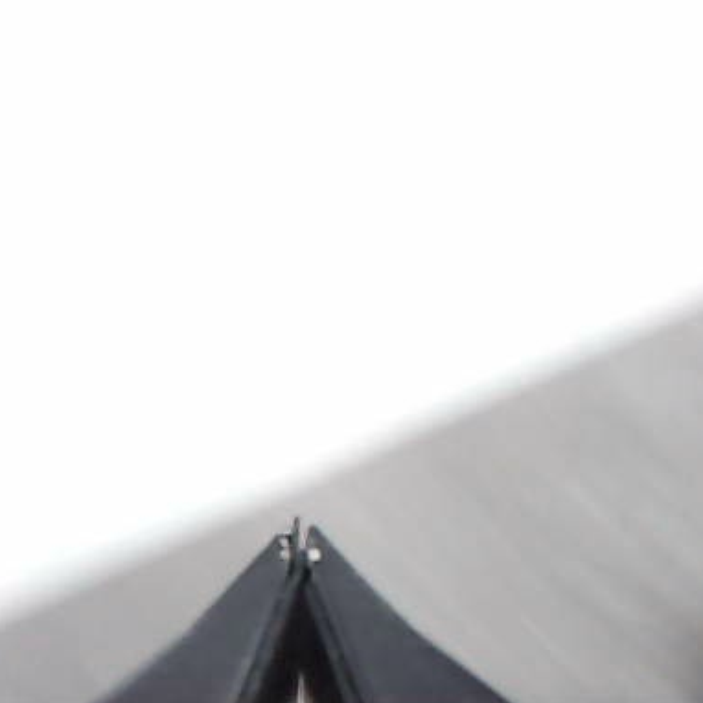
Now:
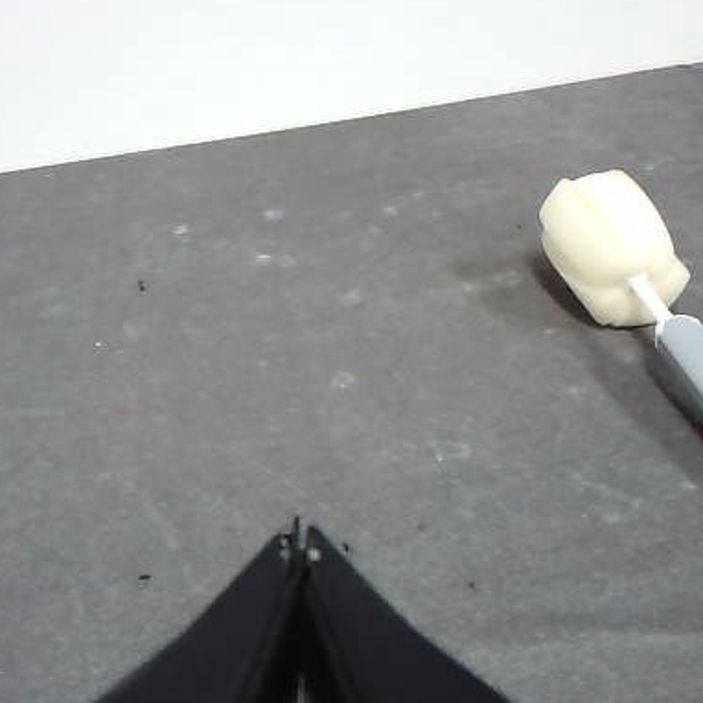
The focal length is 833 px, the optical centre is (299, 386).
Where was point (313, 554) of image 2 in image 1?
on the gripper
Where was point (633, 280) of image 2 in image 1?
out of view
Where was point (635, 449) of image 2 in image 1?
out of view
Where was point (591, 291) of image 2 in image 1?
out of view
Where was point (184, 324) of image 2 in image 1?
out of view
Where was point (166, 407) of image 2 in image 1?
out of view
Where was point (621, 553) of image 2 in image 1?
out of view
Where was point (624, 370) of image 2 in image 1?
out of view
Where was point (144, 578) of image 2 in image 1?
out of view
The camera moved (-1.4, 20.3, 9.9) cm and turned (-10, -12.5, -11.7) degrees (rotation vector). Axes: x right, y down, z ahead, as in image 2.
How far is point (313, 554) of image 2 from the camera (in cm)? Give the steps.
In image 1: it moves with the camera, so can't triangulate
Estimated depth ≈ 11.9 cm
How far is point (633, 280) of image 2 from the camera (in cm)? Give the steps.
In image 1: out of view, so can't triangulate
Estimated depth ≈ 38.6 cm
